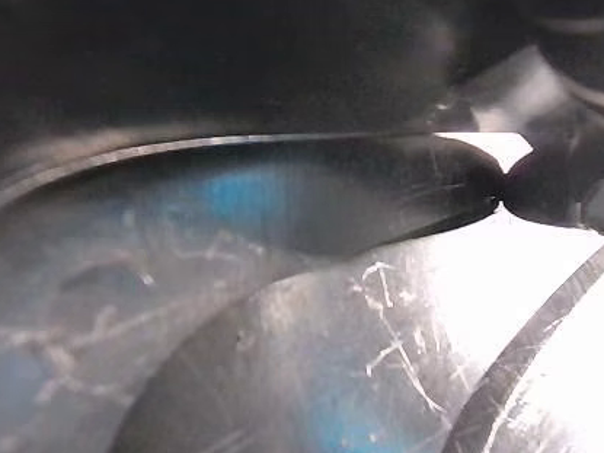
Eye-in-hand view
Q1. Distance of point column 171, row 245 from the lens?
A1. 7.7 cm

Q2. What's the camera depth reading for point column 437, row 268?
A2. 9.4 cm

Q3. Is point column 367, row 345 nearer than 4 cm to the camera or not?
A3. No

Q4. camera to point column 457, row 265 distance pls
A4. 9.5 cm

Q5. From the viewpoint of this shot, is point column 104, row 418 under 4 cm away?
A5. No

